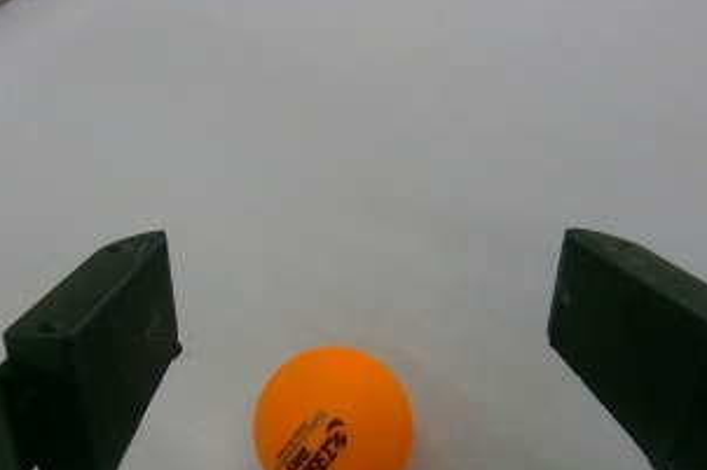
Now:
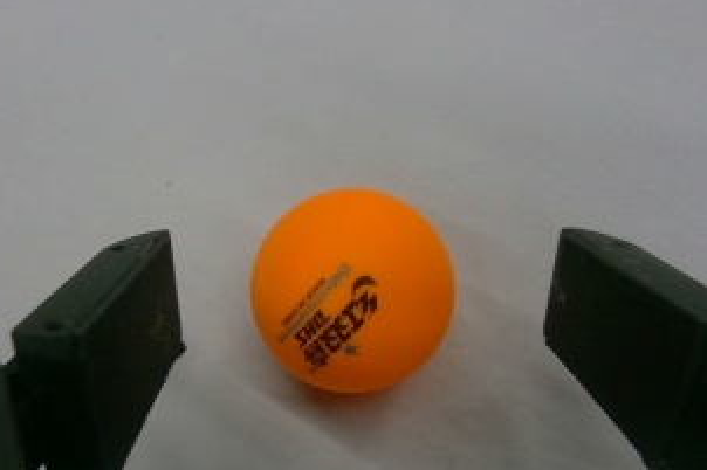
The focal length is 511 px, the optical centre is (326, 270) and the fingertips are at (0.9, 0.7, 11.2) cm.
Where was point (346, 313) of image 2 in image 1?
[324, 448]
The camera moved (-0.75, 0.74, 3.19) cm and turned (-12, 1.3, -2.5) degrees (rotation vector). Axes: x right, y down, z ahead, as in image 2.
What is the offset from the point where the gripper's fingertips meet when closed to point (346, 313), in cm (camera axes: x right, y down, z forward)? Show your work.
In image 1: (324, 448)
Lens distortion: small
Without the rotation = (324, 448) rotated by (12, -1.3, 2.5) degrees = (308, 334)
Parallax in x = 308 - 346 = -38 px
Pixels from centre = 308 - 326 = -18 px
Depth = (focal length · move right - pixels from centre · move ahead) / parallax = (511 · (-0.75) - (-18) · 3.19) / (-38) = (-383.25 - (-57.42)) / (-38) = -325.83 / (-38) = 8.6 cm
Right of the camera = (x - centre x) · depth / focal length = (346 - 326) · 8.6 / 511 = 0.3 cm
Down from the camera = (y - centre y) · depth / focal length = (313 - 270) · 8.6 / 511 = 0.7 cm
Offset = (right, down, depth) - fingertips = (0.3, 0.7, 8.6) - (0.9, 0.7, 11.2) = (-0.6, 0.0, -2.6) cm
Would the fingertips close on that exact spot? maybe
